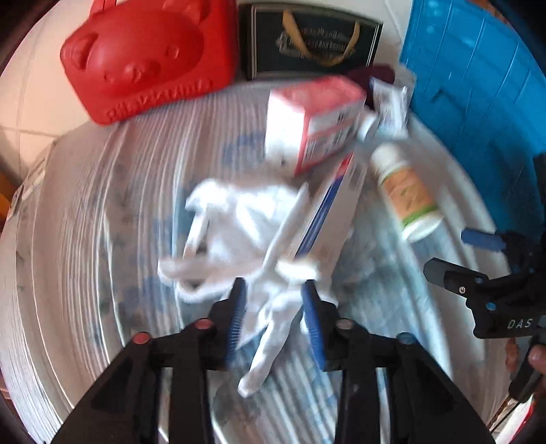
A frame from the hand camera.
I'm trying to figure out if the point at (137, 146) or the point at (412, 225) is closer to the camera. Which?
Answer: the point at (412, 225)
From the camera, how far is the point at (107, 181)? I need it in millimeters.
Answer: 200 mm
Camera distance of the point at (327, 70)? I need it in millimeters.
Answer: 292 mm
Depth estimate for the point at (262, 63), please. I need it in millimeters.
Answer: 263 mm
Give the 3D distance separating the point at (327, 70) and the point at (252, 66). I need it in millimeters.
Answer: 138 mm
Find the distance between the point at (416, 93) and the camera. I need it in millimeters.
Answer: 223 mm
